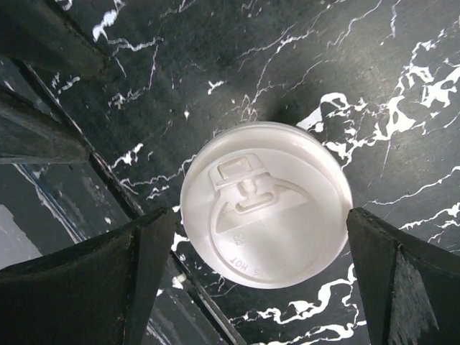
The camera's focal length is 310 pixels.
How far are the fingers' ends from the white plastic lid at (x=267, y=203)? -> That's about 0.6 centimetres.
